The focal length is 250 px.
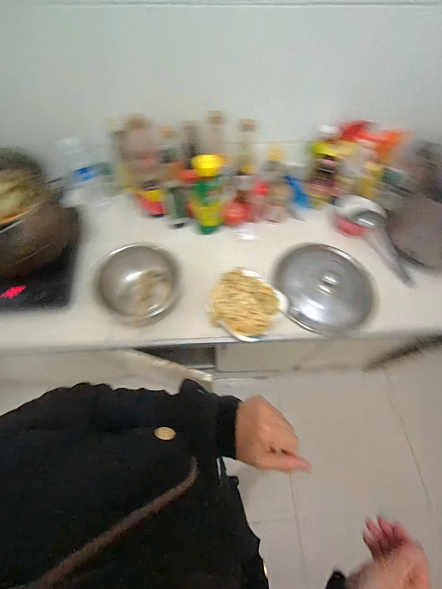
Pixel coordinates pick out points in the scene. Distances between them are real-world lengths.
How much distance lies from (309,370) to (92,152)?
47.23 inches

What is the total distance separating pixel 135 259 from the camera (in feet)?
2.337

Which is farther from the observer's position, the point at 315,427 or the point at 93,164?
the point at 315,427

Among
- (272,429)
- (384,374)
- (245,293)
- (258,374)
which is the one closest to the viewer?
(272,429)

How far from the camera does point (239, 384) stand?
4.171 feet

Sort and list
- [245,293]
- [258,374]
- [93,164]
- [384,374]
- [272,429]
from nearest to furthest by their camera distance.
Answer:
[272,429], [245,293], [93,164], [384,374], [258,374]

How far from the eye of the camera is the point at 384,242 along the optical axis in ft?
2.465

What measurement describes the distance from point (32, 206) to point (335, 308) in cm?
86.2

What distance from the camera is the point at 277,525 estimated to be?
1006 millimetres

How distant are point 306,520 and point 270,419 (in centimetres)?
109.8

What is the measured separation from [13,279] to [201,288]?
20.37 inches

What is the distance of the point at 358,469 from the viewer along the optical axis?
108.9cm

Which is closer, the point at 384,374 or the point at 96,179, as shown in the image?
the point at 96,179

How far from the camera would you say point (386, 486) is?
104.3 cm

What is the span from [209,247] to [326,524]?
3.948 feet

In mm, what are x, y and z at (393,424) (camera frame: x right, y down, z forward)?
(775, 582, 1120)

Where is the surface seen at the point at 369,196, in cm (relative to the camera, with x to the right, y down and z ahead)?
(47.6, -31.3, 79.7)

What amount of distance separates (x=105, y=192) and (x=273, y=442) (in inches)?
34.43

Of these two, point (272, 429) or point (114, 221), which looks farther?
point (114, 221)

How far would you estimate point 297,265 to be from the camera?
2.517ft

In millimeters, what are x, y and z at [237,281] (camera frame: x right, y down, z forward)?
(44, -36, 677)

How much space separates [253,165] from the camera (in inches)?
32.16

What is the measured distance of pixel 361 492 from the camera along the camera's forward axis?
3.469 feet
